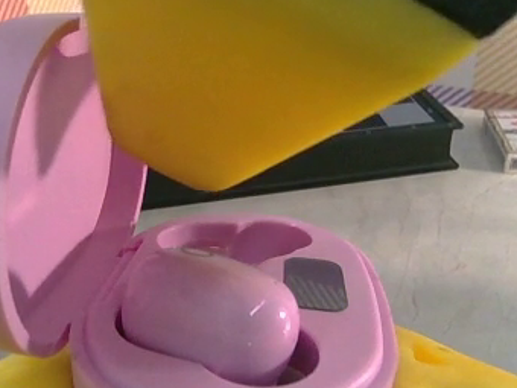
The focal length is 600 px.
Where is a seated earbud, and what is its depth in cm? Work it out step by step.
Position in the image: (201, 308)
Edge pixels: (128, 280), (295, 343)
Span in the image = sqrt((295 - 128)^2 + (343 - 280)^2) = 178 px
Physical span ≈ 2.0 cm
Depth = focal length * physical span / span in the image = 600 * 2.0 / 178 = 6.7 cm
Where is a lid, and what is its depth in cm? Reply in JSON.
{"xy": [32, 203], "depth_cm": 7.8}
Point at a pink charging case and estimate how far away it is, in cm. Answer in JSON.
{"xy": [35, 247], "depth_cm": 8.0}
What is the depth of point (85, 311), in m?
0.073
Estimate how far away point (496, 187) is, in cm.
49.2
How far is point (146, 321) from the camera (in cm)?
6.6
